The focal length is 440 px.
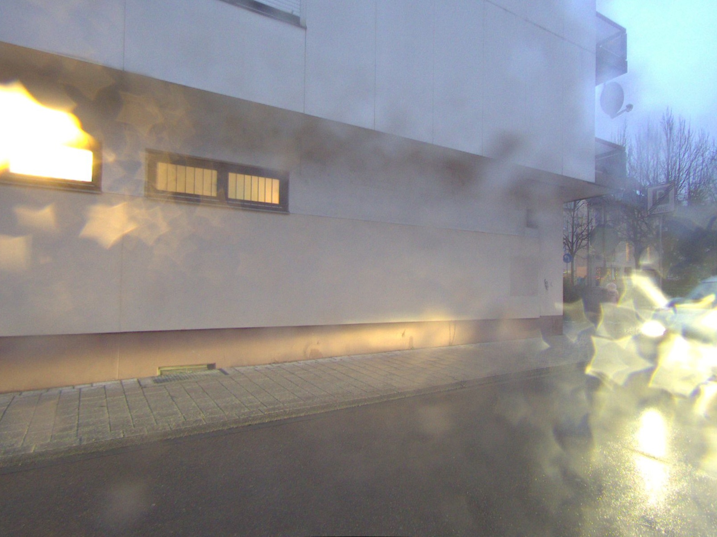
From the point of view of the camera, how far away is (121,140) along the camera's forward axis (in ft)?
20.4

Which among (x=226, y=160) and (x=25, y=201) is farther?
(x=226, y=160)

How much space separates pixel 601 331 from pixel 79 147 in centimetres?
1153

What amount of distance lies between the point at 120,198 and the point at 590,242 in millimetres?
13527

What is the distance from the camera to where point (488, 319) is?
995 cm

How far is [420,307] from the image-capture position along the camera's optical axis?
29.3 ft

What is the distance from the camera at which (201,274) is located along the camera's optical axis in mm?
6713

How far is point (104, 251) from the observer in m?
6.03

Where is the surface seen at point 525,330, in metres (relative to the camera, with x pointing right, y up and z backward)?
(4.01, -1.43, -10.59)

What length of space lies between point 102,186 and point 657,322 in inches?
328

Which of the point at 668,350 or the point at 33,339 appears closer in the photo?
the point at 33,339

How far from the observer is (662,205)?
495 inches

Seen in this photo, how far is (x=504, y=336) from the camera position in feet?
33.1

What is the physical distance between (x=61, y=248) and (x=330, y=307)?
408 centimetres

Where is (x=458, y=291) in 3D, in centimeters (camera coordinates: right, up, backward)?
(214, -48, -948)

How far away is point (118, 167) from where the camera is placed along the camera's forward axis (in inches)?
243

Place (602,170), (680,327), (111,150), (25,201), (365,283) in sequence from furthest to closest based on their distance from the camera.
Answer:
1. (602,170)
2. (365,283)
3. (680,327)
4. (111,150)
5. (25,201)

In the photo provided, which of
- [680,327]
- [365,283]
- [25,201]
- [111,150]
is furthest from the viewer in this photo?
[365,283]

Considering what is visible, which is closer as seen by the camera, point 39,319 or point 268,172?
point 39,319

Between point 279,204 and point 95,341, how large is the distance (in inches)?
131

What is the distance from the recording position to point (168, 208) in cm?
649

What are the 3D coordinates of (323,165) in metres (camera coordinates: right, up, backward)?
(-0.62, 1.75, -7.85)

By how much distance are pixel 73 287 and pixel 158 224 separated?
1343 millimetres
